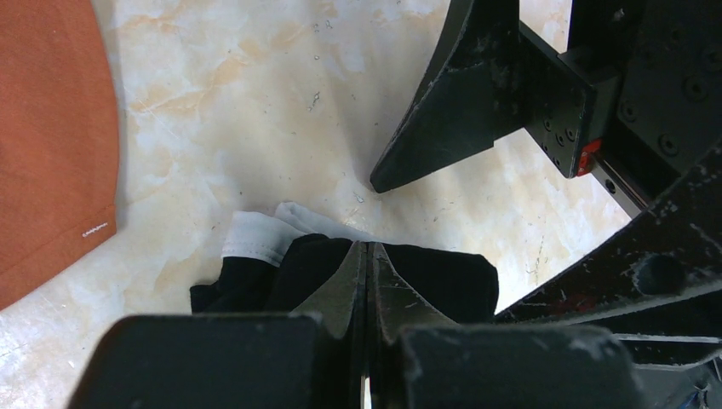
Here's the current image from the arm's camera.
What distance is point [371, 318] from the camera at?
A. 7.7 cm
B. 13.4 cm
A. 7.7 cm
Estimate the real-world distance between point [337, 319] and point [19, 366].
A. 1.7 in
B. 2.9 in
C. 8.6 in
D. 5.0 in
D. 5.0 in
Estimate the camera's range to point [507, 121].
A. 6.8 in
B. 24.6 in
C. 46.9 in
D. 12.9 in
A. 6.8 in
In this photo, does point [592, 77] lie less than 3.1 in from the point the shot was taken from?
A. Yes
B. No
B. No
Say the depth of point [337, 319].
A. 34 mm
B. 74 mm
B. 74 mm
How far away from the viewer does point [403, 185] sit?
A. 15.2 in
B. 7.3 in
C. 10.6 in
B. 7.3 in
